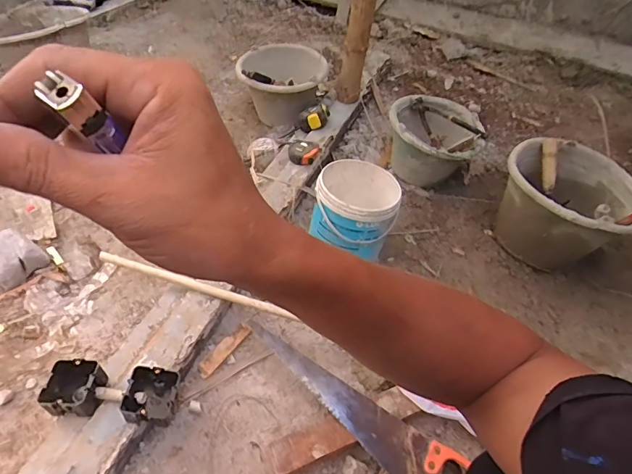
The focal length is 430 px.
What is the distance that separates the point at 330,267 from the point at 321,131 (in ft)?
3.244

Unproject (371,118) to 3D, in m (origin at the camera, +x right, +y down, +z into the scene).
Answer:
(0.177, -0.379, 1.364)

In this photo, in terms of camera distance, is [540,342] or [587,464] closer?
[587,464]

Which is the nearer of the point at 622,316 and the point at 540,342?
the point at 540,342

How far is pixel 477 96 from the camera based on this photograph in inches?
67.95

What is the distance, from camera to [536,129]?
1.697 metres

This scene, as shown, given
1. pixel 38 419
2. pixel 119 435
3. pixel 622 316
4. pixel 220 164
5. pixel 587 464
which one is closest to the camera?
pixel 220 164

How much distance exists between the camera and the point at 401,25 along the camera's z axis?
6.635 ft

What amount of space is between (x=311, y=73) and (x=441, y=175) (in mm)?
482

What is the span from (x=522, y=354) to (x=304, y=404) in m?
0.495

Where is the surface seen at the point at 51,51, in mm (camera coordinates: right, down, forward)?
(-101, -70, 162)

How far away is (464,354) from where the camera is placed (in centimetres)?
30.2

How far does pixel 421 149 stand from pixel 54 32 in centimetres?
102.7

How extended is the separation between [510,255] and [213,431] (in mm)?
739

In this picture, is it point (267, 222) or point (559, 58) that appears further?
point (559, 58)

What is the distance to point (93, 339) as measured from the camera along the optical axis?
0.807m

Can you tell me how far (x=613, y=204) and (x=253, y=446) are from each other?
0.963 metres

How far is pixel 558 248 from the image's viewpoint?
92.4 cm

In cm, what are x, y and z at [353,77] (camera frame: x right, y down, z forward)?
(11.0, -46.7, 125.3)

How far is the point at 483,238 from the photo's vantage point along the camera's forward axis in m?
1.060

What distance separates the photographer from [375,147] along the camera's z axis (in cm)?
128.4

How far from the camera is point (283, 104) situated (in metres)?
1.221

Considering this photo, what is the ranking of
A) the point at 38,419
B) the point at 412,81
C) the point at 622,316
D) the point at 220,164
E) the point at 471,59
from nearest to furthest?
1. the point at 220,164
2. the point at 38,419
3. the point at 622,316
4. the point at 412,81
5. the point at 471,59
